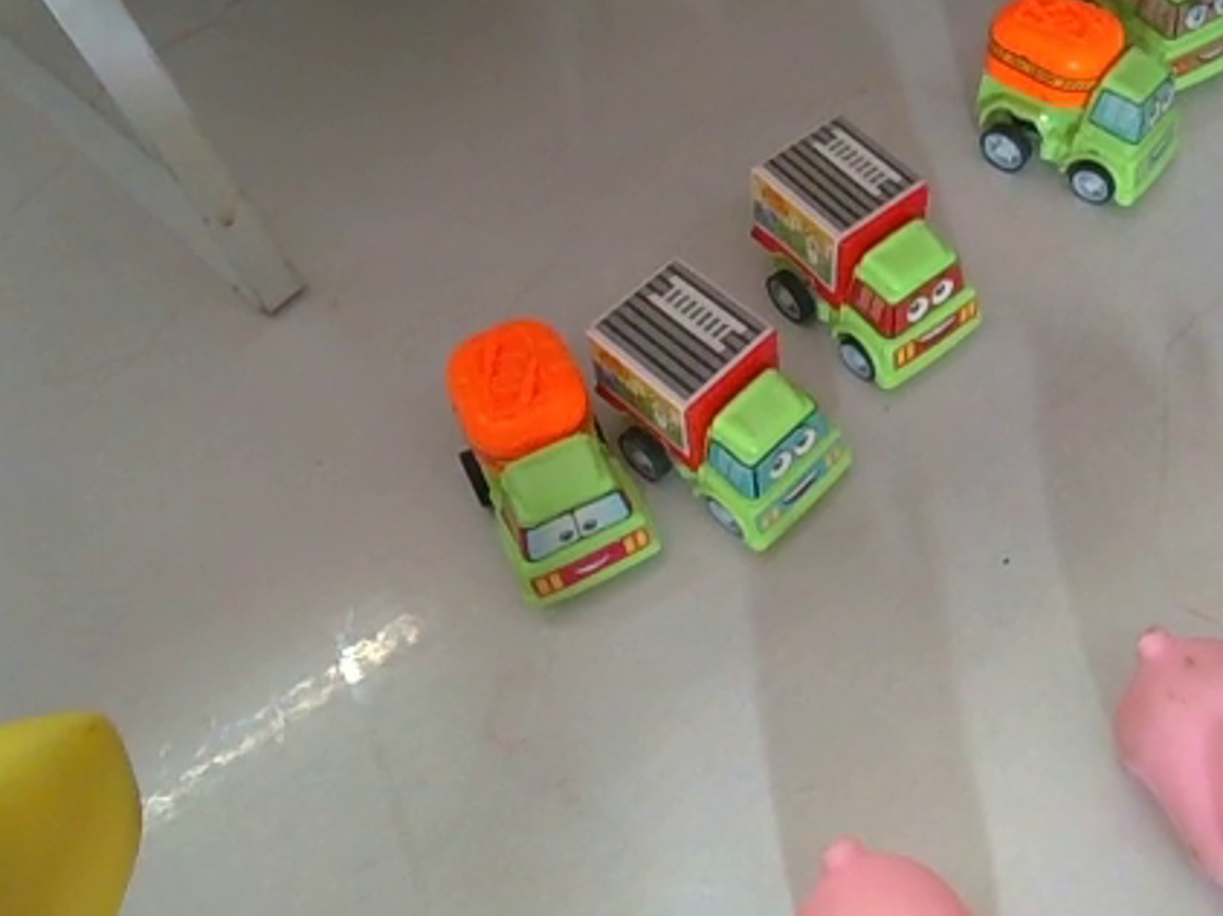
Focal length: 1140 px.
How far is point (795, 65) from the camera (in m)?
0.32
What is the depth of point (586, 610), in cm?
23.2
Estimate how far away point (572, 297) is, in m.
0.28
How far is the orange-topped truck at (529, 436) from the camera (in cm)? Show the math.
Physical size ≈ 5.4 cm
Endpoints: (481, 335), (599, 581)
Size in pixels = √((599 − 481)² + (581 − 335)²) = 273 px
Distance from the camera = focal length × physical size ÷ size in pixels = 1140 × 5.4 ÷ 273 = 22.5 cm
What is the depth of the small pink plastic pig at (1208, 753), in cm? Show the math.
Physical size ≈ 3.7 cm
Endpoints: (1205, 871), (1211, 639)
Size in pixels = √((1211 − 1205)² + (871 − 639)²) = 232 px
Distance from the camera = focal length × physical size ÷ size in pixels = 1140 × 3.7 ÷ 232 = 18.2 cm
